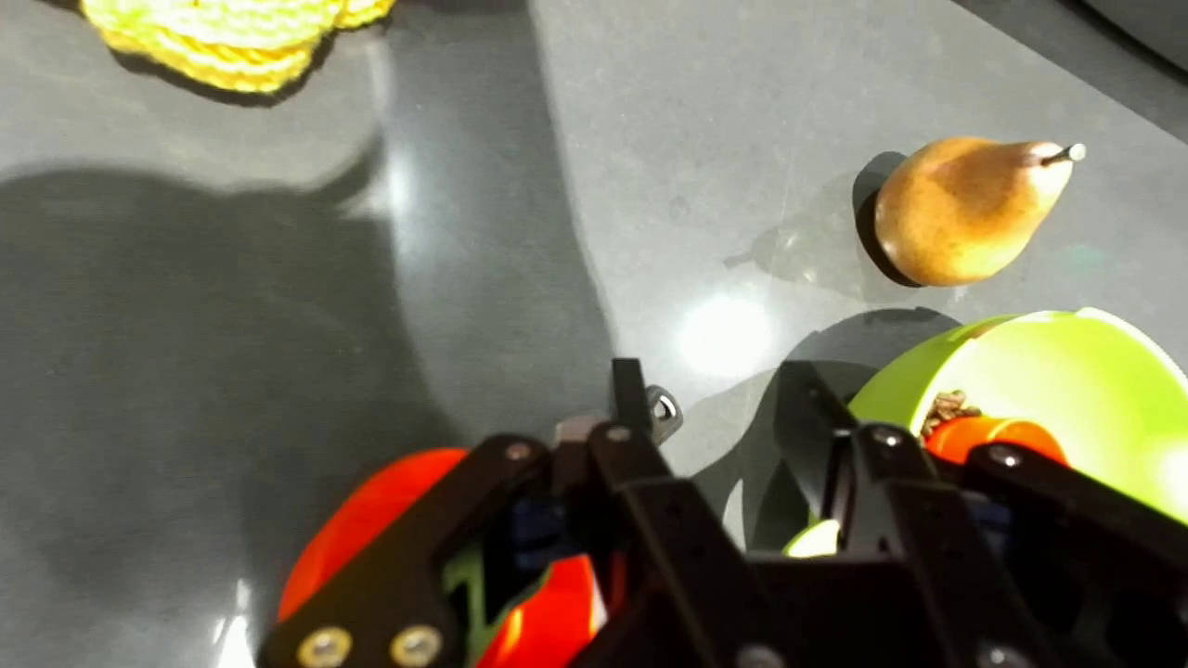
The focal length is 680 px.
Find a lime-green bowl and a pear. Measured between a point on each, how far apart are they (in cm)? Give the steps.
Lime-green bowl: at (1062, 369), depth: about 31.4 cm
Pear: at (967, 196), depth: about 28.6 cm
Offset in the image plane: about 9.5 cm
Depth offset = 31.4 - 28.6 = 2.8 cm
Total distance = sqrt(offset in the image plane^2 + depth offset^2) = sqrt(9.5^2 + 2.8^2) = 9.9 cm
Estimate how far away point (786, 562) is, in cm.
9.5
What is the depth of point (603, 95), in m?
0.306
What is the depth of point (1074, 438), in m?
0.329
